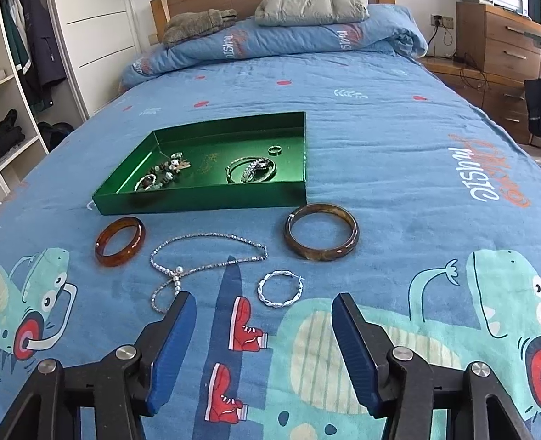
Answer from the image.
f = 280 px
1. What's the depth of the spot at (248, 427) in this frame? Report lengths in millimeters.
The spot at (248, 427) sits about 160mm away.
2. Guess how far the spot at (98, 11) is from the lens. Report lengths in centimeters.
I'd estimate 117.2cm.
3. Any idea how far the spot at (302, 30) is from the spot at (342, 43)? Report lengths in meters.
roughly 0.193m
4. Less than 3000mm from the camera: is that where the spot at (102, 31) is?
Yes
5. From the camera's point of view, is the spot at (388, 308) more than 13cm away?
Yes
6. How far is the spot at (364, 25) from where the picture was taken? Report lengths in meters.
Around 1.027m.
